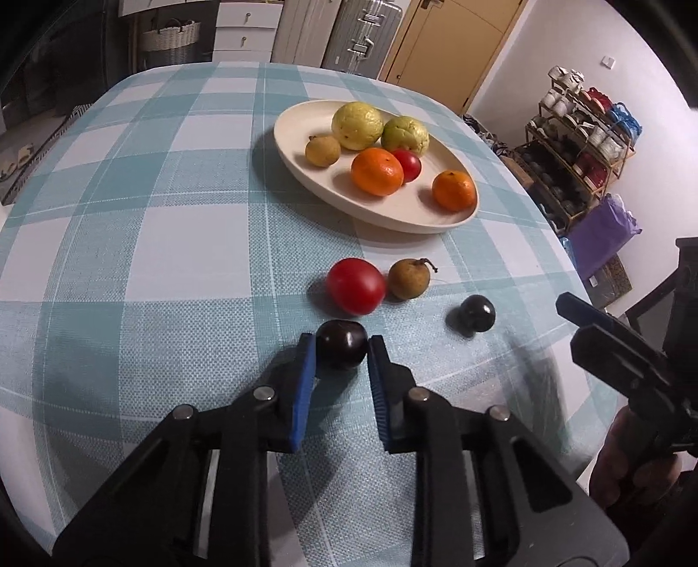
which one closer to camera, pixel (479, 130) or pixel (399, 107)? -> pixel (399, 107)
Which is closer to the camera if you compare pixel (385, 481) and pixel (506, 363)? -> pixel (385, 481)
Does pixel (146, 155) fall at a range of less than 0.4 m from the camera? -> yes
